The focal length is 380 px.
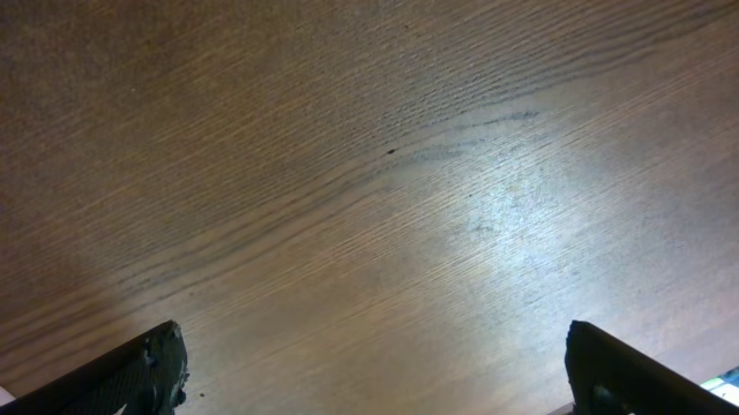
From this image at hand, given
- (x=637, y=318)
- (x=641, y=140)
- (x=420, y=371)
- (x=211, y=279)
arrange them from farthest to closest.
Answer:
(x=637, y=318) → (x=420, y=371) → (x=641, y=140) → (x=211, y=279)

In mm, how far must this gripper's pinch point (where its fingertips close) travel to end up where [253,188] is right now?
131

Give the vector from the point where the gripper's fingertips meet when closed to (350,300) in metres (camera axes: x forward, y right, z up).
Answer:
(0.154, -0.010, -0.028)

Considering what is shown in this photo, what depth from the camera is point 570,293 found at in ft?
0.961

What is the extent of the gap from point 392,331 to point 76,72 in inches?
9.20

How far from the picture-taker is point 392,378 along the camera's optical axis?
0.954ft

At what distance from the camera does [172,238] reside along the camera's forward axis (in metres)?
0.204

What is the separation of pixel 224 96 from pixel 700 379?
52.9cm

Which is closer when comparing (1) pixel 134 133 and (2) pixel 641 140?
(1) pixel 134 133

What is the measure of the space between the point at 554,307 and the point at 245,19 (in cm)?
29.2

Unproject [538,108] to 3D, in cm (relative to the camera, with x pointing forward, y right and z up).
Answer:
(21.9, 10.1, 5.7)

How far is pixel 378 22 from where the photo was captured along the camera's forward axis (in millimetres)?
180

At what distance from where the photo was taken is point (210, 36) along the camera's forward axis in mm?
168

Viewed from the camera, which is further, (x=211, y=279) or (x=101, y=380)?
(x=211, y=279)

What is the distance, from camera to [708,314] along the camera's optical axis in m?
0.346

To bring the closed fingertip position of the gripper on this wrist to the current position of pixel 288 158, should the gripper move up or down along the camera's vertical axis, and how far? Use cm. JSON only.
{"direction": "up", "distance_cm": 6.0}

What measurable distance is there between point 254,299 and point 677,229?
31.9 cm

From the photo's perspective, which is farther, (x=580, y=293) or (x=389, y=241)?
(x=580, y=293)

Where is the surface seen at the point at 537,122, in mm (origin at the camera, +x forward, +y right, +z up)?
(222, 102, 50)

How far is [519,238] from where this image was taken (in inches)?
10.12

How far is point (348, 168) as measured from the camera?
209mm

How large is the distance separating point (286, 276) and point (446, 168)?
0.382ft

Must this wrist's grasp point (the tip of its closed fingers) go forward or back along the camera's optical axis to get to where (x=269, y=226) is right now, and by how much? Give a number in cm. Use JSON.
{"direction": "forward", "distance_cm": 11.9}

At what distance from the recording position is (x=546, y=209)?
252mm

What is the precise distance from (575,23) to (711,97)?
0.400 ft

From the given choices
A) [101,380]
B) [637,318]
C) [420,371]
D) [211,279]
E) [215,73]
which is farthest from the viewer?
[637,318]

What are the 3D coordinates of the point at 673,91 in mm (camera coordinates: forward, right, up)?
(233, 194, 72)
